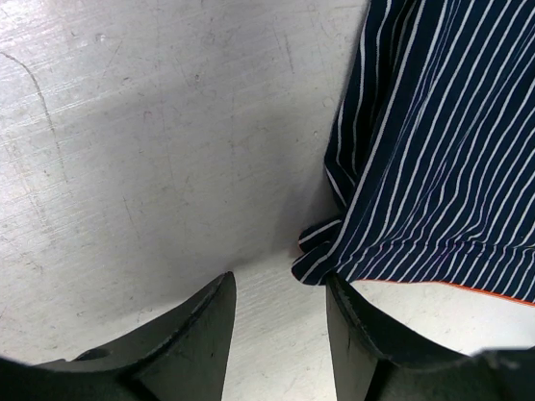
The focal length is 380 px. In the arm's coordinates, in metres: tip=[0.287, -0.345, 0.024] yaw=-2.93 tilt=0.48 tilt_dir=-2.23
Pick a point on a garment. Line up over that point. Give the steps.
Garment: pixel (465, 159)
Spot straight below the gripper: (276, 264)
Offset right in the image ≈ 0.081 m
Offset up in the image ≈ 0.037 m
Image right, in the arm's axes = (cos(yaw), sin(yaw)) = (cos(-2.93), sin(-2.93)) = (-0.978, -0.210)
Image up, in the arm's axes = (-sin(yaw), cos(yaw)) = (0.210, -0.978)
Move = offset right × image right + offset up × image up = 0.081 × (-0.978, -0.210) + 0.037 × (0.210, -0.978) = (-0.071, -0.053) m
Target = tip + move = (0.287, -0.345) + (-0.071, -0.053) = (0.216, -0.398) m
Length of the move = √((-0.071)² + (-0.053)²) = 0.089 m
Lined up to begin with (within 0.02 m)? 0.089 ≥ 0.02, so no
